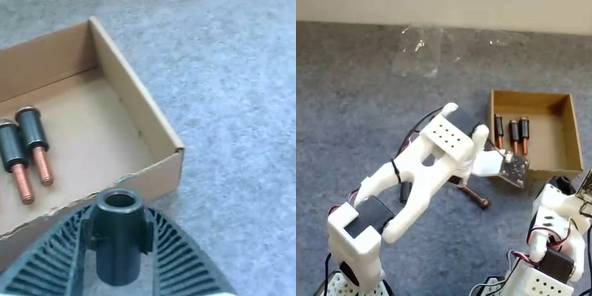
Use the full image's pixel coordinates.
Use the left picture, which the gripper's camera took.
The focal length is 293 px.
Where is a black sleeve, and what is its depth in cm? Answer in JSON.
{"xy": [117, 254], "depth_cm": 11.9}
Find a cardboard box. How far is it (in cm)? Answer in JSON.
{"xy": [137, 116], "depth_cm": 22.5}
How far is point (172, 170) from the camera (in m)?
0.182
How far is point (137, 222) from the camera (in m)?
0.116
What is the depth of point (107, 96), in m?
0.263
